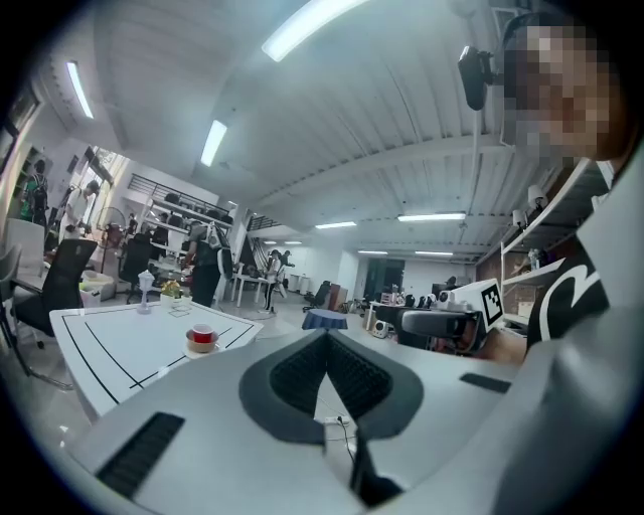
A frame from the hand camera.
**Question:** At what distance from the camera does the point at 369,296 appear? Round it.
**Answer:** 17 feet

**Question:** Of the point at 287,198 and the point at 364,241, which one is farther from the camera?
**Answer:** the point at 364,241

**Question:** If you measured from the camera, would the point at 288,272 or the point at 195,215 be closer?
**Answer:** the point at 195,215

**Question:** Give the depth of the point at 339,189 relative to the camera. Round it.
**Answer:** 9 feet

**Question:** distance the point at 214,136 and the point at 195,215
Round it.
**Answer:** 7 feet

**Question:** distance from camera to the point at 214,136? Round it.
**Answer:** 4 feet

